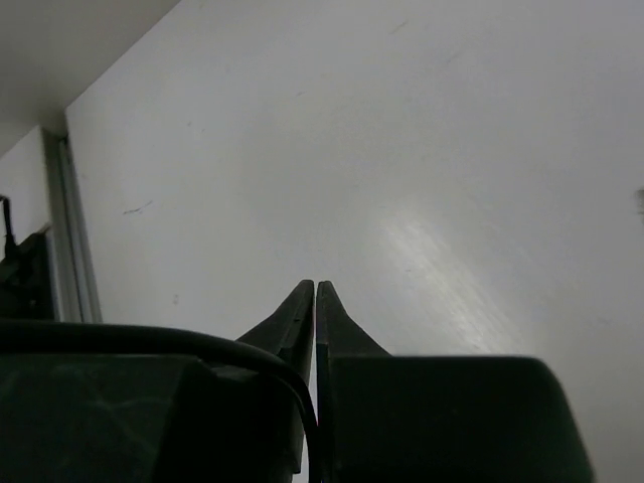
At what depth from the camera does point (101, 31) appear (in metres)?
0.50

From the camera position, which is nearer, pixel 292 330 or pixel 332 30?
pixel 292 330

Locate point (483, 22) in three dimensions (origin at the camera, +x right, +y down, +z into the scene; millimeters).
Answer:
(117, -166, 300)

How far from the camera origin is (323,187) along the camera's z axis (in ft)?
1.01

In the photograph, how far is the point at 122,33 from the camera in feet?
1.68

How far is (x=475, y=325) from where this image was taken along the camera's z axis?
0.23m

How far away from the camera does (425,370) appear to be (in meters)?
0.03

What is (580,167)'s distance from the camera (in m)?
0.23

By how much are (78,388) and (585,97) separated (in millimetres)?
299

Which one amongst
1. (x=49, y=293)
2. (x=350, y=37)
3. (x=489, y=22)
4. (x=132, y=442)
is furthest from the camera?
(x=49, y=293)

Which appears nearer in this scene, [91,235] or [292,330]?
[292,330]

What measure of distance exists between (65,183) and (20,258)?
0.11 m

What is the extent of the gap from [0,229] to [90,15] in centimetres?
28.8

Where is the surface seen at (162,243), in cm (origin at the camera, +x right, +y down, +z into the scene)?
(-15.7, 0.4, 36.6)

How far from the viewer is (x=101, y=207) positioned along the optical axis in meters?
0.43

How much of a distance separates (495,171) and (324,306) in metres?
0.19

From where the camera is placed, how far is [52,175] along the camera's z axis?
0.50m
